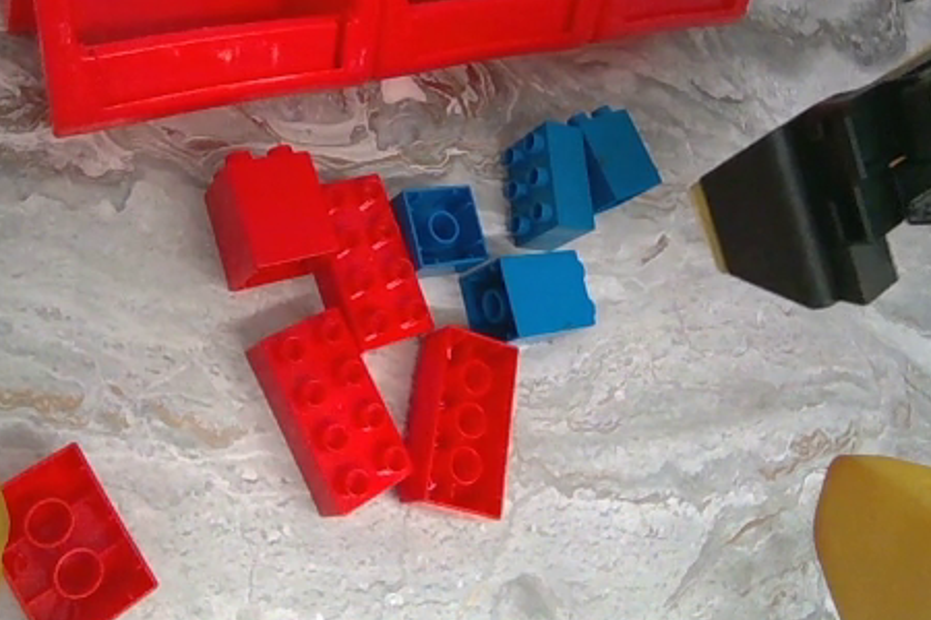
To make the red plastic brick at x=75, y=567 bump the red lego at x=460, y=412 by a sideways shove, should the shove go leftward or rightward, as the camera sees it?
rightward
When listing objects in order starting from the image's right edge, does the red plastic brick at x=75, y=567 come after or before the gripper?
after
